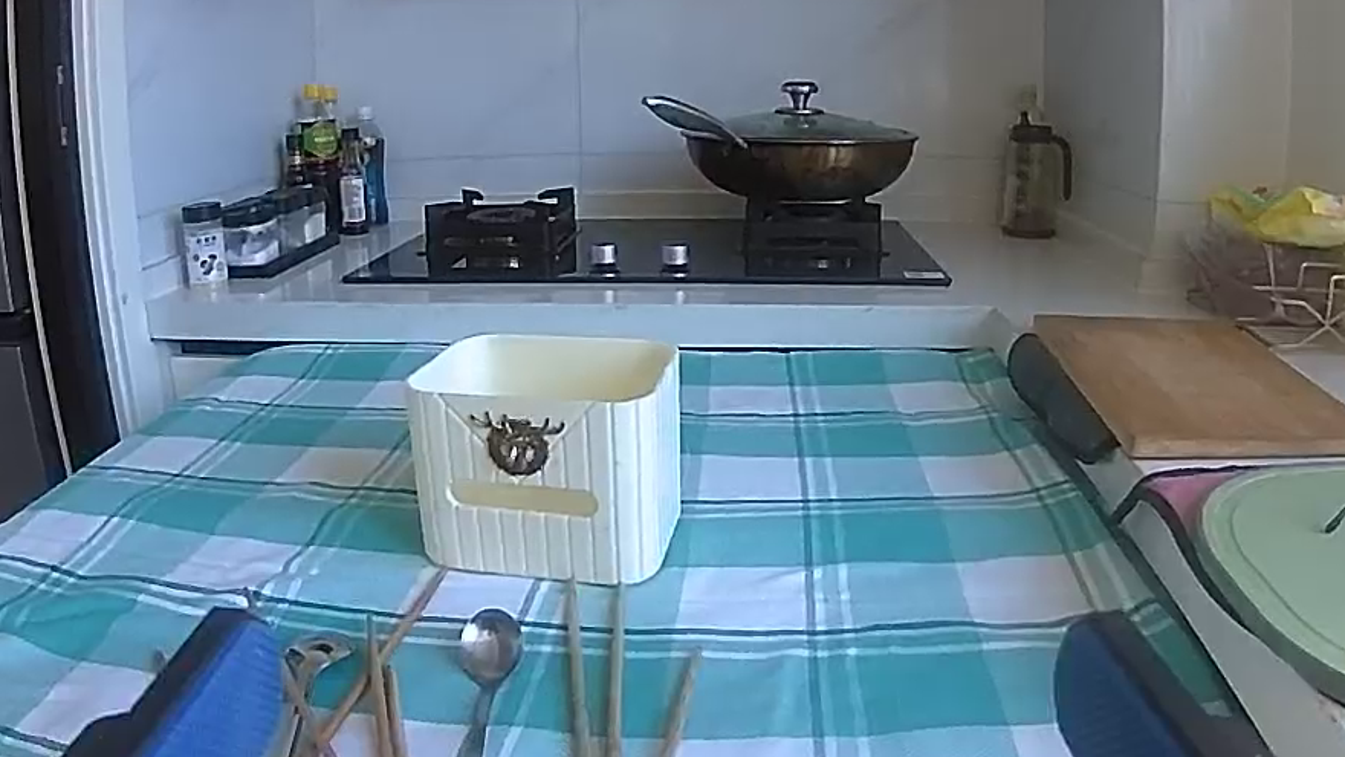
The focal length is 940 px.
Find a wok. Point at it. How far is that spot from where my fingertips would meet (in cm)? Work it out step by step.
Where the fingertips would meet: at (672, 593), depth ≈ 12.9 cm
Wok: at (769, 156), depth ≈ 113.6 cm
Forward = object depth − fingertip depth = 113.6 − 12.9 = 100.7 cm
Right of the fingertips ≈ 12.7 cm
Down from the fingertips ≈ -25.5 cm
Distance = √(forward² + right² + down²) = √(100.7² + 12.7² + (-25.5)²) = 104.7 cm
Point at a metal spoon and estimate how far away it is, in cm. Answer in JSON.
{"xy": [489, 640], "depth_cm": 48.8}
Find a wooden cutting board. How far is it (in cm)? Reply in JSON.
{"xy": [1168, 384], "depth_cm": 66.9}
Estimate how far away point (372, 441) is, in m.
0.804
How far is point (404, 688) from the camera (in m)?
0.471
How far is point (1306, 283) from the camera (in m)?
0.829
